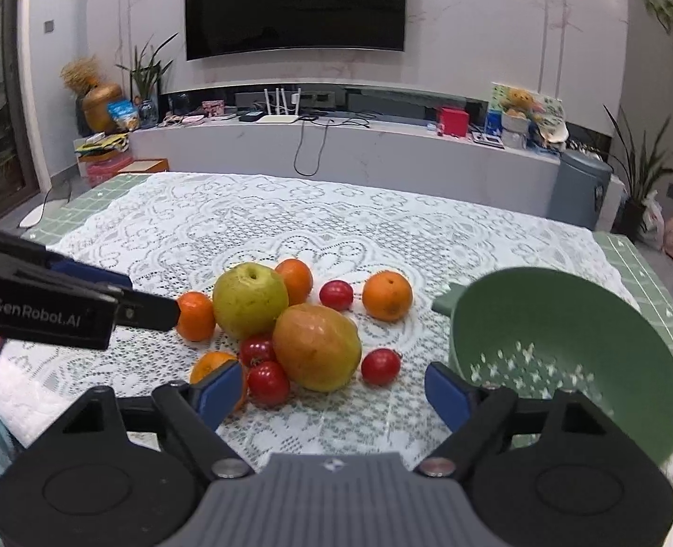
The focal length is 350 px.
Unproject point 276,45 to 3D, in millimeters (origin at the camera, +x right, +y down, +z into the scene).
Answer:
(-309, -1173, 1526)

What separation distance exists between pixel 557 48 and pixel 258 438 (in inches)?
78.14

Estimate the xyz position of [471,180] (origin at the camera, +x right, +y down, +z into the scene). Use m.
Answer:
(0.626, -0.437, 1.519)

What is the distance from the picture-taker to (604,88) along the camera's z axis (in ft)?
4.099

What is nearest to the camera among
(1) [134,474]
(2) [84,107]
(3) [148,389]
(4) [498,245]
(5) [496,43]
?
(1) [134,474]

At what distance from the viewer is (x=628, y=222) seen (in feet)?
4.534

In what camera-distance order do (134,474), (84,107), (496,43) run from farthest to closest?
(84,107) > (496,43) > (134,474)

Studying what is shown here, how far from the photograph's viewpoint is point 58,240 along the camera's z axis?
46.2 cm

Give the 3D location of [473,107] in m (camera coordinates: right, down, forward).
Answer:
(0.708, -0.867, 1.590)

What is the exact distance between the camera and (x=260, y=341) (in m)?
0.271

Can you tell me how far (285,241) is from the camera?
0.453 m

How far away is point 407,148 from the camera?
59.98 inches

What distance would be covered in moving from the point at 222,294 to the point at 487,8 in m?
1.825

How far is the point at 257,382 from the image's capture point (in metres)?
0.242

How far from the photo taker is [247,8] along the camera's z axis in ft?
4.654

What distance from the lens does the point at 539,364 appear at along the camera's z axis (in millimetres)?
280

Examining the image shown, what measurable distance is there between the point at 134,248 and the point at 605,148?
2124mm

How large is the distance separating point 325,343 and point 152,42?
92.95 inches

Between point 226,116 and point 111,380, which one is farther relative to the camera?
point 226,116

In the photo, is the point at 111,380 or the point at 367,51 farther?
the point at 367,51

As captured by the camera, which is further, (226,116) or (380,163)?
(226,116)

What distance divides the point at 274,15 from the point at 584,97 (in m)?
1.648

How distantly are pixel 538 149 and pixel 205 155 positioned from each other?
5.729ft
